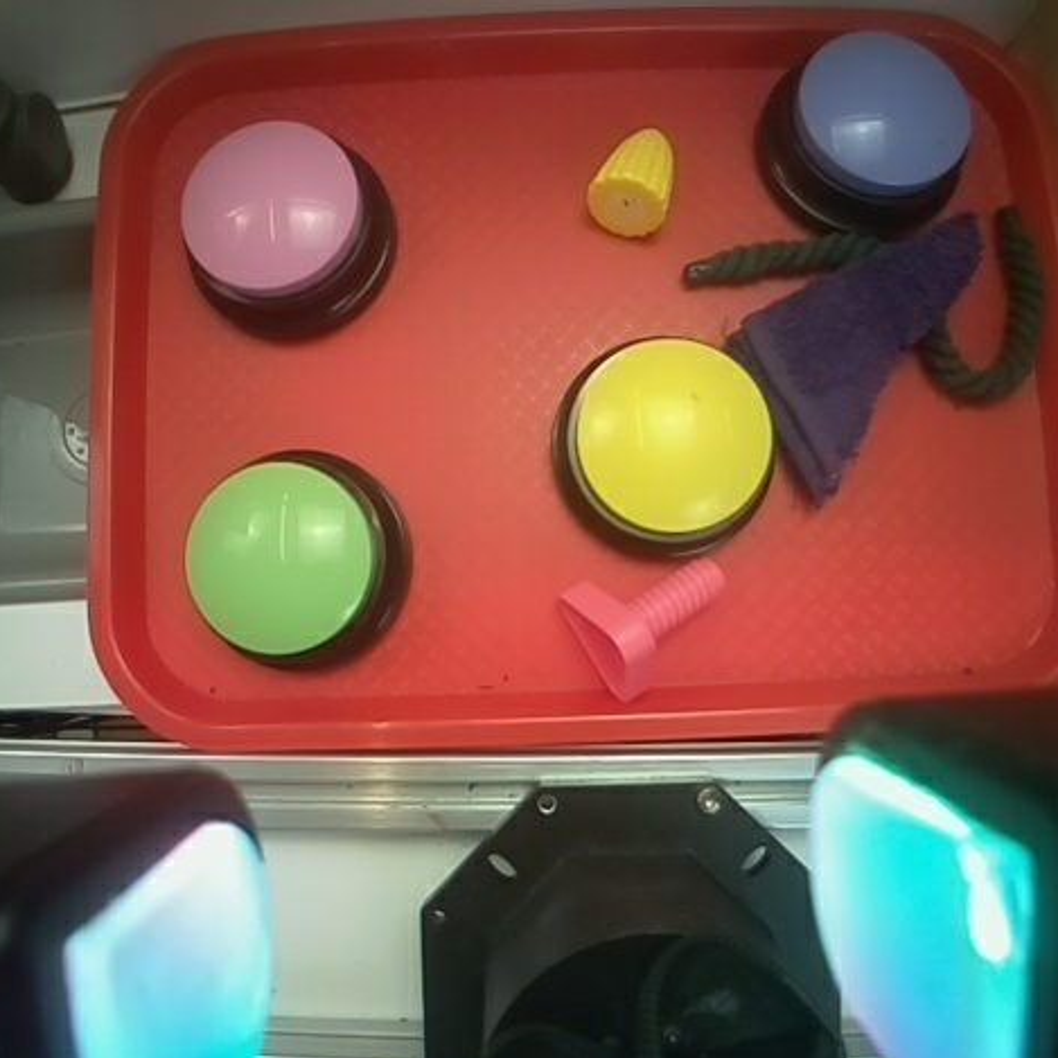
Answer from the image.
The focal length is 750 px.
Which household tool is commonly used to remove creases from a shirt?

An iron

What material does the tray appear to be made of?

Plastic

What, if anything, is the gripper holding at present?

Nothing

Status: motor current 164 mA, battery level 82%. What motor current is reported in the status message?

164 mA

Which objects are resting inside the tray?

Four domed buttons, a corn-like toy, a cloth, a rope and a toy bolt

Let's figure out how wide the small yellow ribbed corn-like toy at (632, 186) is. Answer in a sentence.

The width of the small yellow ribbed corn-like toy at (632, 186) is 0.033 metres.

